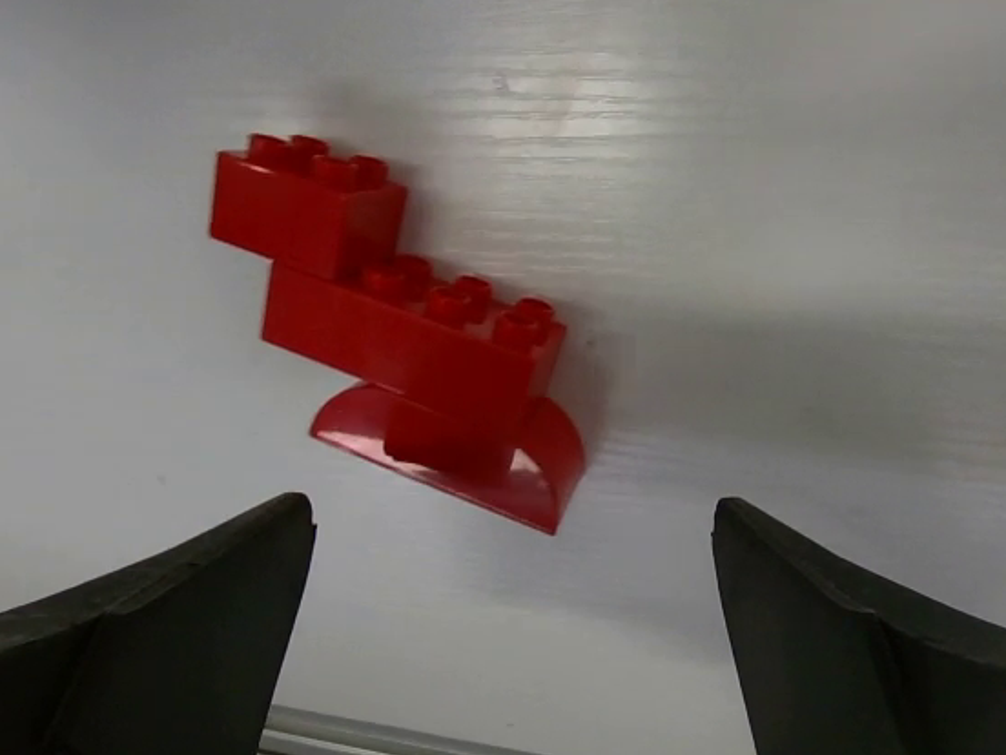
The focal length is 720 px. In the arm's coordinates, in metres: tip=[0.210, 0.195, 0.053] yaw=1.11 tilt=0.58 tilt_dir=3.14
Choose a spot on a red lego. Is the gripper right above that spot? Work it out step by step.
Red lego: at (316, 212)
Spot straight below the gripper: (526, 489)
Offset right in the picture ≈ -0.046 m
Offset up in the picture ≈ 0.059 m
Picture right, in the arm's axes = (cos(yaw), sin(yaw)) = (cos(1.11), sin(1.11)) = (0.445, 0.896)
Picture up, in the arm's axes = (-sin(yaw), cos(yaw)) = (-0.896, 0.445)
Move = offset right * picture right + offset up * picture up = -0.046 * (0.445, 0.896) + 0.059 * (-0.896, 0.445) = (-0.073, -0.015) m
New position = tip + move = (0.210, 0.195) + (-0.073, -0.015) = (0.137, 0.180) m
Distance to move = sqrt((-0.073)^2 + (-0.015)^2) = 0.075 m
Lined up (within 0.02 m)? 0.075 >= 0.02, so no
